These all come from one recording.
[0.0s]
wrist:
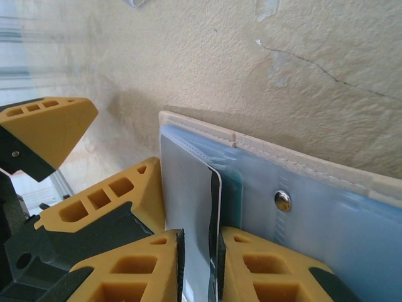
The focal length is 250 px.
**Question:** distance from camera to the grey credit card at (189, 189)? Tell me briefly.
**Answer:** 11.1 cm, roughly.

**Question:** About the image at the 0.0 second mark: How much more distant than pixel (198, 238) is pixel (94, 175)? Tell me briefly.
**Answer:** Roughly 16.7 cm.

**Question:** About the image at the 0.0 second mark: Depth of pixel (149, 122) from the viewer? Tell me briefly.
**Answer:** 14.9 cm from the camera.

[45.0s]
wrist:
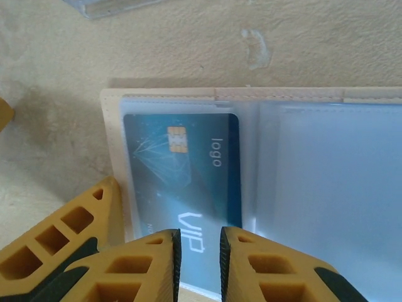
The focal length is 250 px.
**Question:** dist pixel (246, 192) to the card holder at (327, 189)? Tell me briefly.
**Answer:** Approximately 2.9 cm.

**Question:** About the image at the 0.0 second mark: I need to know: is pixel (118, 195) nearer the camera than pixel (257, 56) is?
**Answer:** no

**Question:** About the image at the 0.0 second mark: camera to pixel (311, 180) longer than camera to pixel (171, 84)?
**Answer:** no

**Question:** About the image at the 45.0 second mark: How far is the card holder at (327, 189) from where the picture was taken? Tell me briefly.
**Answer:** Somewhere near 8.8 cm.

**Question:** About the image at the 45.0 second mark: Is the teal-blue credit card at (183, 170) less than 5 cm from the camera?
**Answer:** no

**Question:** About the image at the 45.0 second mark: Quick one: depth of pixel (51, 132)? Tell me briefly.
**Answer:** It's 15.3 cm away.

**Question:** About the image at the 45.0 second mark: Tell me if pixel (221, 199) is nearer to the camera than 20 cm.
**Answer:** yes

